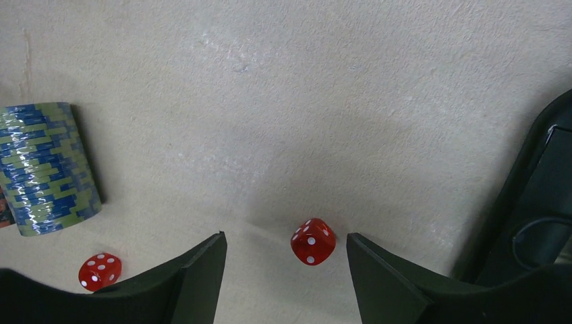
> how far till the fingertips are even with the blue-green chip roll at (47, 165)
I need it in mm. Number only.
28
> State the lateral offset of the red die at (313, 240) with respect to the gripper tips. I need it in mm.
right by 14
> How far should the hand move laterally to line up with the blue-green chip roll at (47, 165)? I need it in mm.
left by 123
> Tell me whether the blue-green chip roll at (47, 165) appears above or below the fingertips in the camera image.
Above
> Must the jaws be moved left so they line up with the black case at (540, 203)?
No
